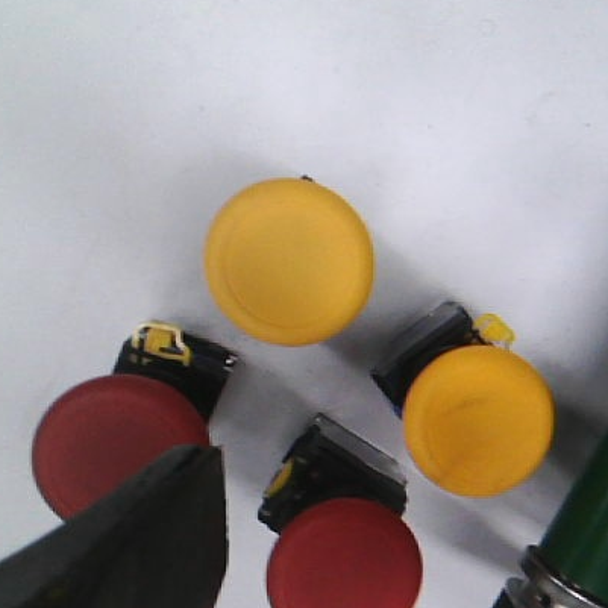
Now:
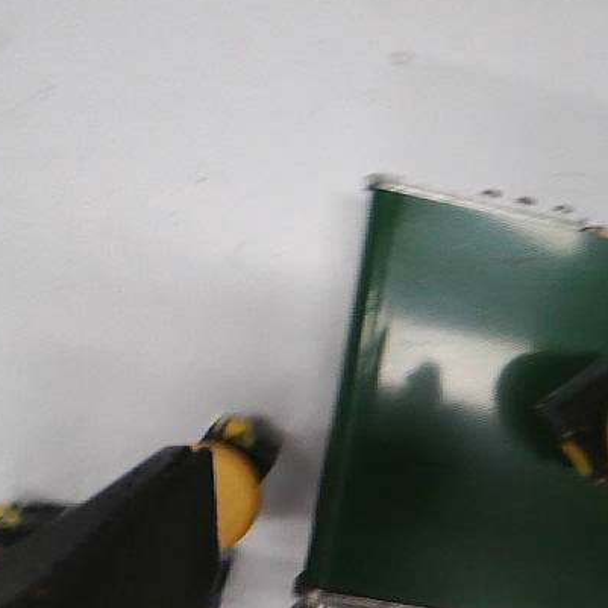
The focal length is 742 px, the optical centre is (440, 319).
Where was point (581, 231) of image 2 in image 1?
out of view
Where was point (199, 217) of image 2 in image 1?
[513, 43]
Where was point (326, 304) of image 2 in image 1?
out of view
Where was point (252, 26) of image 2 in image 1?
out of view
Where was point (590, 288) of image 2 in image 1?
out of view
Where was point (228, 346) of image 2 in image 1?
[487, 218]
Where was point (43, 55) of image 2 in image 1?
out of view
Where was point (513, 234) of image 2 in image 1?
out of view
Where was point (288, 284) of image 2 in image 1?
[584, 168]
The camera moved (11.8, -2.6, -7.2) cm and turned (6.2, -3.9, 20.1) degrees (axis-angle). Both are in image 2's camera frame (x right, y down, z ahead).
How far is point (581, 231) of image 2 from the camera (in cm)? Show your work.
In image 1: out of view, so can't triangulate
Depth by eye ≈ 27.5 cm
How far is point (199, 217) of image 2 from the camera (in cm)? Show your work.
In image 1: (513, 43)
Lens distortion: small
Without the rotation = (513, 43) rotated by (-6.2, 3.9, -20.1) degrees = (477, 112)
Disparity in x = 477 - 199 = 278 px
Pixels from centre = 477 - 440 = 37 px
Depth = (focal length * move right - pixels from centre * move ahead) / disparity = (742 * 11.8 - 37 * (-7.2)) / 278 = (8755.6 - (-266.4)) / 278 = 9022 / 278 = 32.5 cm
